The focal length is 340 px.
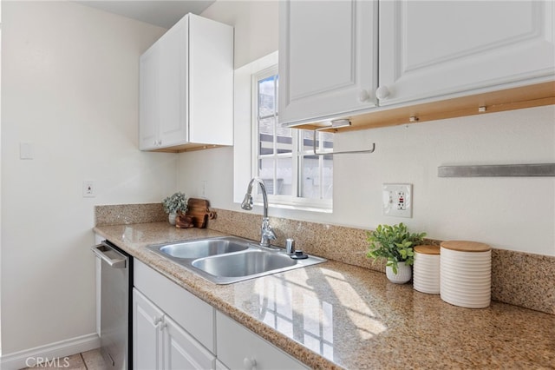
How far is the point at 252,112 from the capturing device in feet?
7.29

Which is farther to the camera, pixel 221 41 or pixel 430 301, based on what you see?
pixel 221 41

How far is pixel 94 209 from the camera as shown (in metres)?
2.46

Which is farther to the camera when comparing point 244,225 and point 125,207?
point 125,207

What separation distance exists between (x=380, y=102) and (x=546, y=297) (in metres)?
0.67

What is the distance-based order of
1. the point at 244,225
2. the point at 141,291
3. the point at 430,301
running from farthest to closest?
the point at 244,225
the point at 141,291
the point at 430,301

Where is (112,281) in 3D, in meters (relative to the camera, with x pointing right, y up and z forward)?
(-0.94, -0.55, 1.96)

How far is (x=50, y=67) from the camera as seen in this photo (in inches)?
90.6

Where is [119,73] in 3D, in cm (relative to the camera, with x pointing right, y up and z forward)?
(-118, 83, 256)

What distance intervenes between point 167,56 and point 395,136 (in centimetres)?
161

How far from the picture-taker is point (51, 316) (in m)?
2.32

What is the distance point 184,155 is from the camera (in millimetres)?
2773

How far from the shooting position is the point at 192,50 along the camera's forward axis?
78.9 inches

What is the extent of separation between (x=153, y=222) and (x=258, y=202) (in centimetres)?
105

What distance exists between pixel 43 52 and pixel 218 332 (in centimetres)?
226

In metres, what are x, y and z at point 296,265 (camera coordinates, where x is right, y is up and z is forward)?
(0.08, -0.33, 1.40)

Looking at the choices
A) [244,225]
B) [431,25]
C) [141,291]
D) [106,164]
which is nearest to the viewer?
[431,25]

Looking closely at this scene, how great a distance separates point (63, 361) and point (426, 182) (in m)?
2.51

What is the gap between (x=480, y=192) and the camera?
1035 mm

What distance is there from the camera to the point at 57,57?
232cm

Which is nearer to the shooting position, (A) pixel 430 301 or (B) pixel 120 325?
(A) pixel 430 301

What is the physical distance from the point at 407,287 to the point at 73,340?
2.34 meters

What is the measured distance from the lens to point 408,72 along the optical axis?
0.89 m
